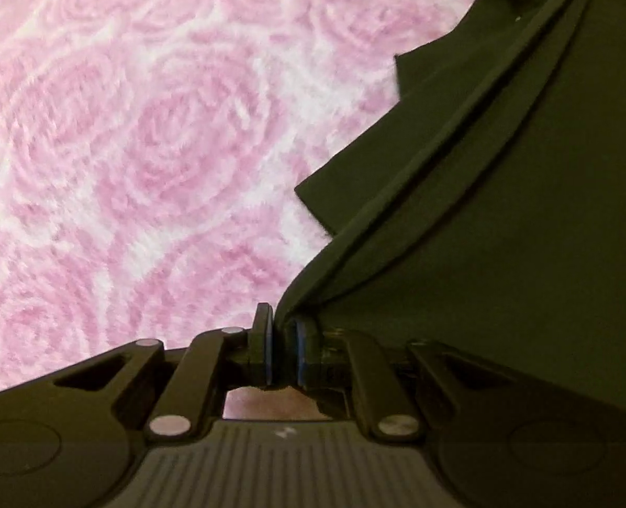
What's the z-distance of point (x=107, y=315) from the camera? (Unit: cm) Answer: About 21.3 centimeters.
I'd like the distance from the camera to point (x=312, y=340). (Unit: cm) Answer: About 11.1 centimeters.
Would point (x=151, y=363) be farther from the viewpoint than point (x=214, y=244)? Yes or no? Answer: No.
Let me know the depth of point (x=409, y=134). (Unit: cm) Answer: About 20.4 centimeters.
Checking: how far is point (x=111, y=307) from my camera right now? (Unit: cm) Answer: About 21.4 centimeters.
